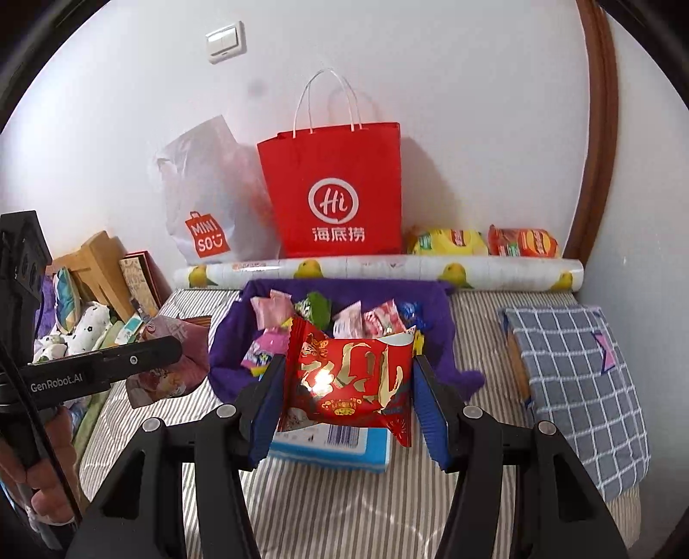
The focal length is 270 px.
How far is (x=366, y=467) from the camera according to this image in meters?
0.230

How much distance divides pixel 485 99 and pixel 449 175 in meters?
0.186

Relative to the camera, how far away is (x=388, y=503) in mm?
216

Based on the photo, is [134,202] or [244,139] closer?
[244,139]

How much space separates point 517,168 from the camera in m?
0.436

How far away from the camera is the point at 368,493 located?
0.227m

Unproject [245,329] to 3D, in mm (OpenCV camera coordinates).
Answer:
(-169, 60, 404)

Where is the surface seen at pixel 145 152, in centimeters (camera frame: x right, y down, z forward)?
(-54.4, -37.4, 47.3)

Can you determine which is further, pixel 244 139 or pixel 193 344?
pixel 244 139

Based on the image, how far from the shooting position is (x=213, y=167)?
0.368 meters

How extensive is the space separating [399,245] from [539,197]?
0.368 meters

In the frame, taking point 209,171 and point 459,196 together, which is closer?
point 209,171

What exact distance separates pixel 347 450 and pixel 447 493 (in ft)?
0.430

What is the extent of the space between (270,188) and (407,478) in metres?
0.470

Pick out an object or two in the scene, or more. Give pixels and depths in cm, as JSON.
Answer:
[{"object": "glossy red-and-gold snack packet", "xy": [351, 379], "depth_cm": 10.1}]

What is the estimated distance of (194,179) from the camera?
0.367 m

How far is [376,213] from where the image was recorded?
42.9cm

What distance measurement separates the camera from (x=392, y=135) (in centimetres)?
33.9
